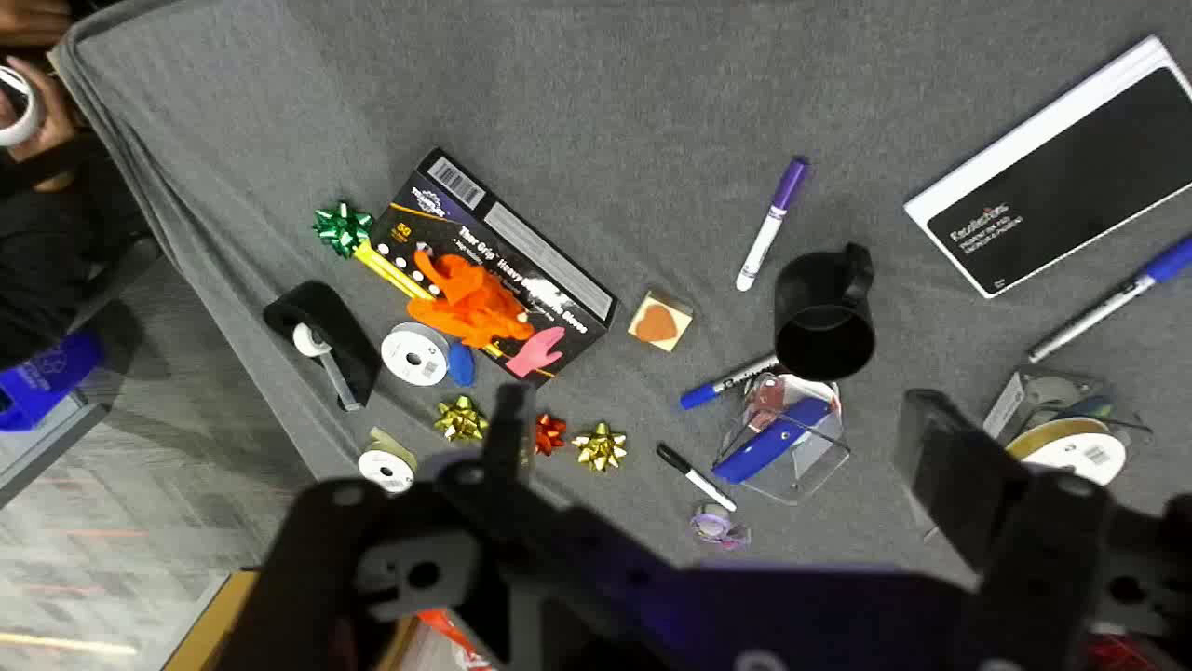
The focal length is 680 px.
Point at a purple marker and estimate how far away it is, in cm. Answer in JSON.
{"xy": [796, 169], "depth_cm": 60.5}
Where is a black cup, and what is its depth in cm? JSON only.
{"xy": [821, 304], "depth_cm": 58.0}
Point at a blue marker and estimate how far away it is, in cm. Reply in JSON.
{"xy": [1165, 267], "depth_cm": 58.0}
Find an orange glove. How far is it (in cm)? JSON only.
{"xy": [478, 313], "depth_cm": 67.1}
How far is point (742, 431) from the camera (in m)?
0.738
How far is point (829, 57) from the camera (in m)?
0.557
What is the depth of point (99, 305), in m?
1.146
